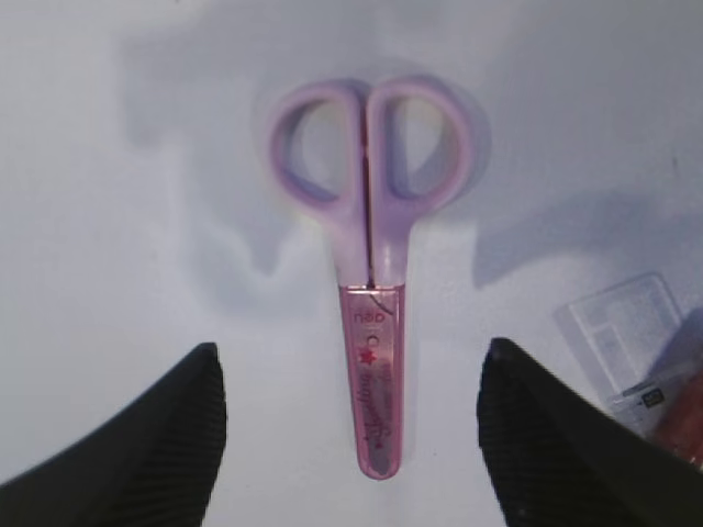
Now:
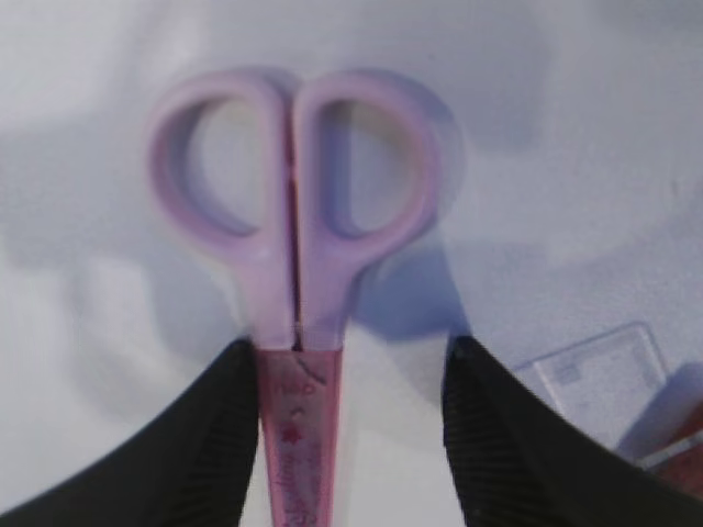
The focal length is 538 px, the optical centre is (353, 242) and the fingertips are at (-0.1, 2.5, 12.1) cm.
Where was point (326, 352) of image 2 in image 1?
[392, 287]
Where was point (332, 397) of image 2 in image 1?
[398, 324]
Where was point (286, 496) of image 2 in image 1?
[365, 411]
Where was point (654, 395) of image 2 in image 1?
[670, 335]
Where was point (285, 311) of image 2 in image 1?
[360, 255]
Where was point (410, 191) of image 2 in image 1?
[452, 164]
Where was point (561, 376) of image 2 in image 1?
[591, 318]
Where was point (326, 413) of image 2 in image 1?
[395, 338]
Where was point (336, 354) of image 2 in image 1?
[400, 288]
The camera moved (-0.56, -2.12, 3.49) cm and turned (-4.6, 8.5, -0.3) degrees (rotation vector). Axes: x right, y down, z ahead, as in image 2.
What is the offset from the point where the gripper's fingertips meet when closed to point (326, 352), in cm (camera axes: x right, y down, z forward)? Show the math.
Same point in image 1: (392, 287)
Lens distortion: small
With the camera's turn undone = (392, 287) rotated by (4.6, -8.5, 0.3) degrees = (312, 244)
Disparity in y = 244 - 352 = -108 px
Pixels from centre = 244 - 242 = 2 px
Depth = (focal length · move down - pixels from centre · move ahead) / disparity = (538 · (-2.12) - 2 · 3.49) / (-108) = (-1140.56 - 6.98) / (-108) = -1147.54 / (-108) = 10.6 cm
Right of the camera = (x - centre x) · depth / focal length = (326 - 353) · 10.6 / 538 = -0.5 cm
Down from the camera = (y - centre y) · depth / focal length = (352 - 242) · 10.6 / 538 = 2.2 cm
From the fingertips = (right, down, depth) - fingertips = (-0.5, 2.2, 10.6) - (-0.1, 2.5, 12.1) = (-0.4, -0.3, -1.5) cm
If I closed now, would that point be between the fingertips? yes
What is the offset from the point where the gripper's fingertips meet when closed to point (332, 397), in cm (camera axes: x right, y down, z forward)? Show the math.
Same point in image 1: (398, 324)
Lens distortion: small
With the camera's turn undone = (398, 324) rotated by (4.6, -8.5, 0.3) degrees = (318, 280)
Disparity in y = 280 - 397 = -117 px
Pixels from centre = 280 - 242 = 38 px
Depth = (focal length · move down - pixels from centre · move ahead) / disparity = (538 · (-2.12) - 38 · 3.49) / (-117) = (-1140.56 - 132.62) / (-117) = -1273.18 / (-117) = 10.9 cm
Right of the camera = (x - centre x) · depth / focal length = (332 - 353) · 10.9 / 538 = -0.4 cm
Down from the camera = (y - centre y) · depth / focal length = (397 - 242) · 10.9 / 538 = 3.1 cm
From the fingertips = (right, down, depth) - fingertips = (-0.4, 3.1, 10.9) - (-0.1, 2.5, 12.1) = (-0.3, 0.6, -1.2) cm
If I closed now, would that point be between the fingertips? yes
